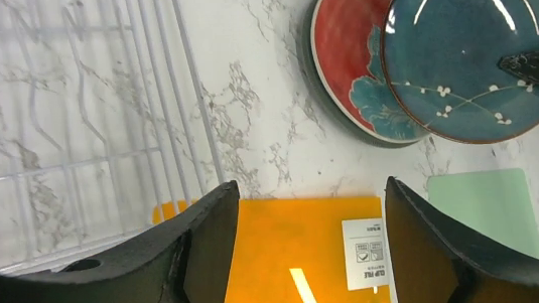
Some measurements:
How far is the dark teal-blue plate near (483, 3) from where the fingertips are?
39.0 cm

